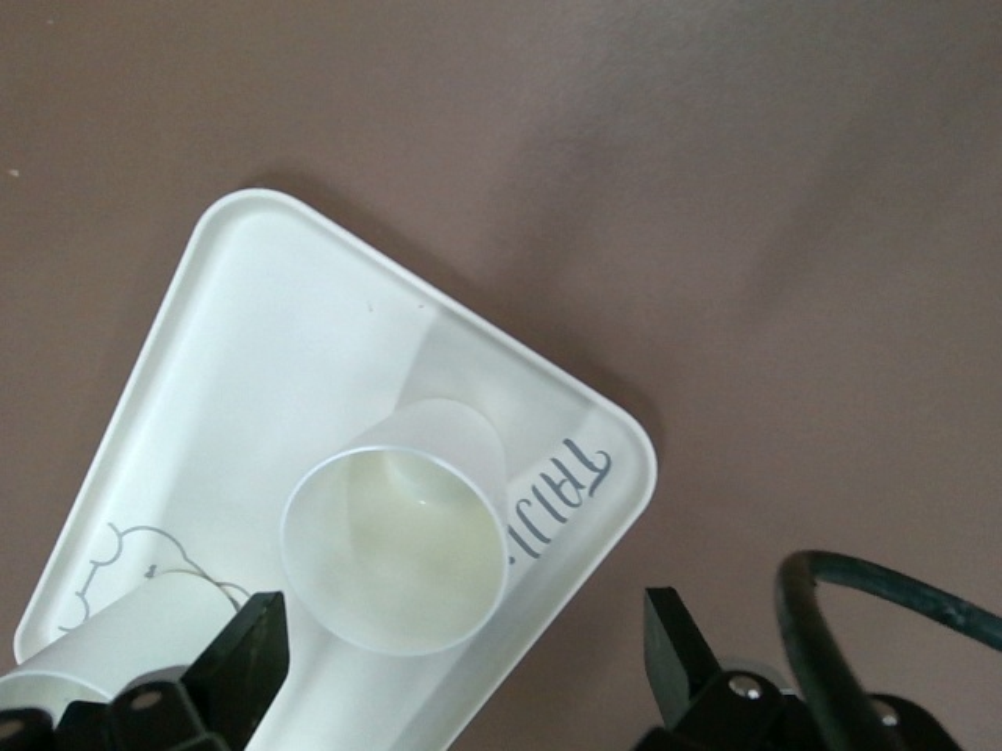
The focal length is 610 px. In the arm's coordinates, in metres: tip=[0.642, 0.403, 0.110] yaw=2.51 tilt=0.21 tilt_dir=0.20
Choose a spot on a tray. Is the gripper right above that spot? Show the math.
Tray: pixel (290, 337)
Spot straight below the gripper: (510, 453)
Offset right in the picture ≈ -0.098 m
Offset up in the picture ≈ 0.048 m
Picture right, in the arm's axes = (cos(yaw), sin(yaw)) = (cos(2.51), sin(2.51)) = (-0.807, 0.590)
Picture up, in the arm's axes = (-sin(yaw), cos(yaw)) = (-0.590, -0.807)
Move = offset right × picture right + offset up × picture up = -0.098 × (-0.807, 0.590) + 0.048 × (-0.590, -0.807) = (0.051, -0.097) m
Goal = tip + move = (0.642, 0.403) + (0.051, -0.097) = (0.693, 0.306) m
Distance to move = √(0.051² + (-0.097)²) = 0.110 m
Lined up (within 0.02 m)? 0.110 ≥ 0.02, so no
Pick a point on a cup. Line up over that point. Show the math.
Cup: pixel (387, 564)
Spot straight below the gripper: (510, 453)
Offset right in the picture ≈ -0.043 m
Offset up in the picture ≈ -0.030 m
Picture right, in the arm's axes = (cos(yaw), sin(yaw)) = (cos(2.51), sin(2.51)) = (-0.807, 0.590)
Picture up, in the arm's axes = (-sin(yaw), cos(yaw)) = (-0.590, -0.807)
Move = offset right × picture right + offset up × picture up = -0.043 × (-0.807, 0.590) + (-0.030) × (-0.590, -0.807) = (0.052, -0.001) m
Goal = tip + move = (0.642, 0.403) + (0.052, -0.001) = (0.694, 0.402) m
Distance to move = √(0.052² + (-0.001)²) = 0.052 m
Already lined up (within 0.02 m)? 0.052 ≥ 0.02, so no
